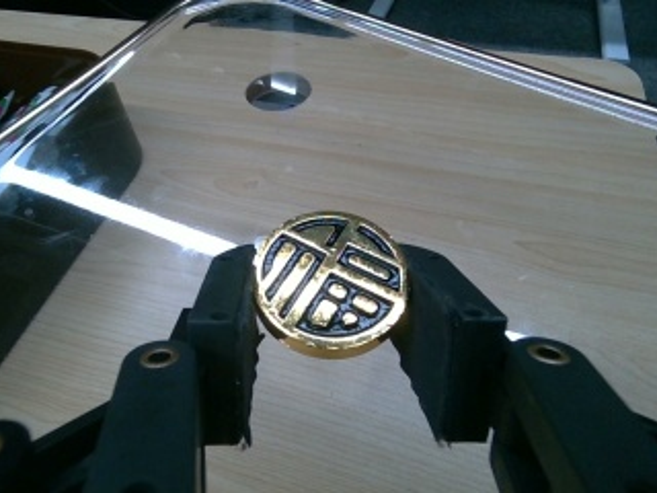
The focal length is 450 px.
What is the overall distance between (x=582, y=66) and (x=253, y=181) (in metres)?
0.26

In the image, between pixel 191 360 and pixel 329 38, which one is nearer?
pixel 191 360

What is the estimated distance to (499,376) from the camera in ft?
0.24

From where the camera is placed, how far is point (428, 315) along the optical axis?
0.267 ft

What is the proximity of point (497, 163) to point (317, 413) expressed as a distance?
19.1 centimetres

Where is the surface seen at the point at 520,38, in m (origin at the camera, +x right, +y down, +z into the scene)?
(0.638, -0.697, 1.549)

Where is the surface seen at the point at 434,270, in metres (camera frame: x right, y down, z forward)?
(0.020, 0.004, 0.087)

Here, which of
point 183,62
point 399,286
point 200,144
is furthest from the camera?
point 183,62

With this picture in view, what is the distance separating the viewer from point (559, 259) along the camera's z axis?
0.24 meters

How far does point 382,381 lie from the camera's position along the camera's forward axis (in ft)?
0.68

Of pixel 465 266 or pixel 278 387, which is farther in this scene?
pixel 465 266

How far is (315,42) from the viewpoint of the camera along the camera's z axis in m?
0.38

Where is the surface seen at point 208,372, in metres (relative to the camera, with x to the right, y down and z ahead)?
(-0.019, 0.020, 0.070)

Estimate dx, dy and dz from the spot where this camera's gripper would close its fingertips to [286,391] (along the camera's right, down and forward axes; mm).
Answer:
(-18, 60, 90)

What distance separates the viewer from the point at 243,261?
9.0 centimetres

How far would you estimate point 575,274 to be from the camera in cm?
24.0

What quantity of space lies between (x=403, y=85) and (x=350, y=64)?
49 millimetres

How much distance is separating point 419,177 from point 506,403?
0.22 m

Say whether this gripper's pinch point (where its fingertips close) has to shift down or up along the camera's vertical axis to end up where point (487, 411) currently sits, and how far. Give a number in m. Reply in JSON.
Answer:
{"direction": "down", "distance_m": 0.021}

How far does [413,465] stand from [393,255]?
13.3 cm

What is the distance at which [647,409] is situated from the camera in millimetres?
200

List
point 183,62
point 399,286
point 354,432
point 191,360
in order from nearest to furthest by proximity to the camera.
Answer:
1. point 191,360
2. point 399,286
3. point 354,432
4. point 183,62

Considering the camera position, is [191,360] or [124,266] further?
[124,266]

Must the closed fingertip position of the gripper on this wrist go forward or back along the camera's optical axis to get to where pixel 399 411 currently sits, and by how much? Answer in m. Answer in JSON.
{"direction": "forward", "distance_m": 0.085}

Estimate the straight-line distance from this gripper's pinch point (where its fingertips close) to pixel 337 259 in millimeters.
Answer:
26

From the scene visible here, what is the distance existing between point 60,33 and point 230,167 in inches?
10.54

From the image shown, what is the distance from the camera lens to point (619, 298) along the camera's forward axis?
0.23 meters
